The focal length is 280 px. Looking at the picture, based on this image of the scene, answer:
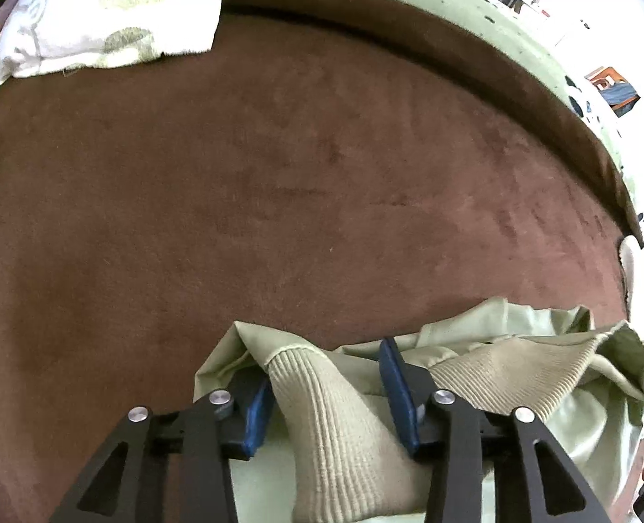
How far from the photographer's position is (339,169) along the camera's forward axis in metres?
0.196

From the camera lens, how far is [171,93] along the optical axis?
7.33 inches

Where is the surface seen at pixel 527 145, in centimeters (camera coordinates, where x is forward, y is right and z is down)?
(31.9, 30.6, -18.0)

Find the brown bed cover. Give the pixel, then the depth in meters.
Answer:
[279, 191], 0.176 meters

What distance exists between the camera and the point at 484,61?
26.2 centimetres

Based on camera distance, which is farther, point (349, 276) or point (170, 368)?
point (349, 276)

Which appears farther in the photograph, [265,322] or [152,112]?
[152,112]

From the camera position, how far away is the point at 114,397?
10.7 centimetres

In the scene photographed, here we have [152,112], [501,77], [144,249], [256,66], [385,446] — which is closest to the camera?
[385,446]

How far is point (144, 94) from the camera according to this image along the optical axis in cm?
18.0

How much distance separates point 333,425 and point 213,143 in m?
0.186

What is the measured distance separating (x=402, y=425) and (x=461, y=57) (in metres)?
0.411

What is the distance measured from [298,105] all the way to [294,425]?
227 mm

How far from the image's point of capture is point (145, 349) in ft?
0.400

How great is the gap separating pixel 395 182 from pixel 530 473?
7.88 inches

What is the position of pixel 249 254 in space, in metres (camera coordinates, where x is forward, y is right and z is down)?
(0.157, -0.041, -0.004)

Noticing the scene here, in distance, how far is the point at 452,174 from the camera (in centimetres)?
23.1

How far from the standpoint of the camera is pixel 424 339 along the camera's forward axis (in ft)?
0.532

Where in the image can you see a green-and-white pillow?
(97,22)

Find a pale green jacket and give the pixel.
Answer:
(499, 332)

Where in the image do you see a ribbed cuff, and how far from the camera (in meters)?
[339, 437], 0.064 meters
